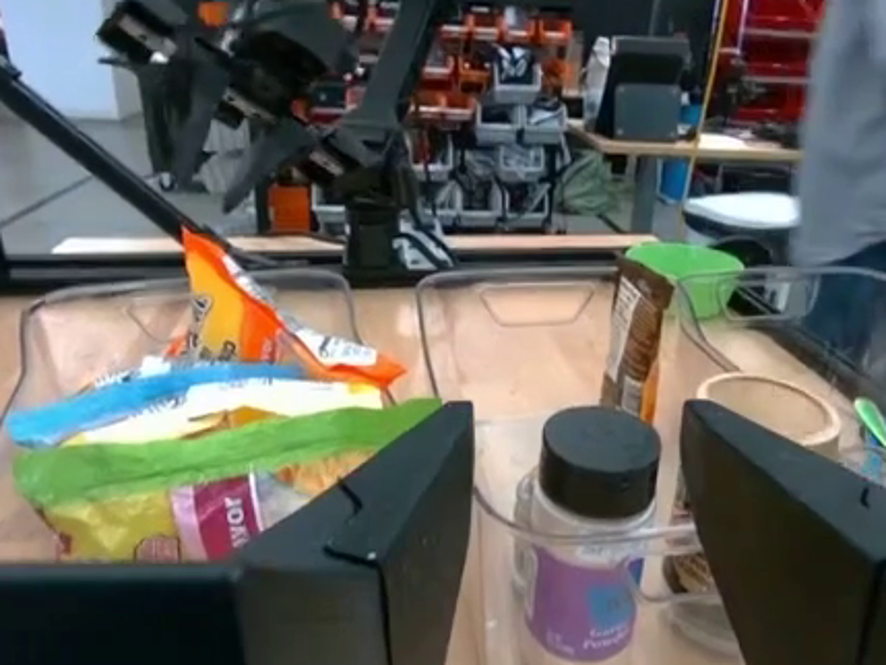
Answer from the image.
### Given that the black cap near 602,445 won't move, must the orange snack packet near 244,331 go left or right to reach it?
Right

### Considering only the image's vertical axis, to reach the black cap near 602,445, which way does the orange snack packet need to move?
Down

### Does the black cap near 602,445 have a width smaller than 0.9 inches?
Nope

